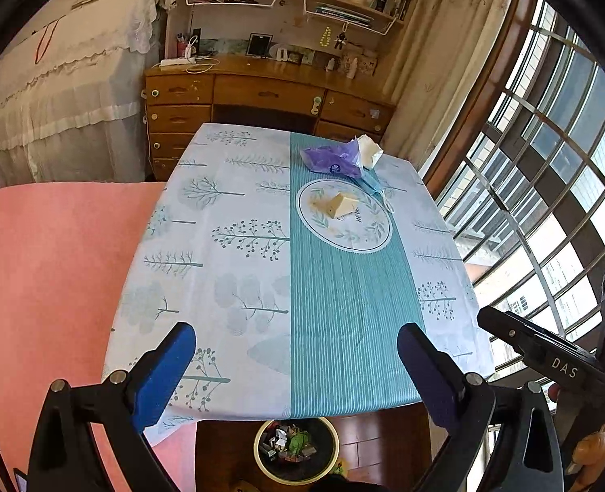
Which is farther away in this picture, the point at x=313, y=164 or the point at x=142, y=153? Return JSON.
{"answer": "point at x=142, y=153"}
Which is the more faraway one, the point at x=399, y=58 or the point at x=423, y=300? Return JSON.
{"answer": "point at x=399, y=58"}
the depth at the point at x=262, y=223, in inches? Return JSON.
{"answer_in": 16.4}
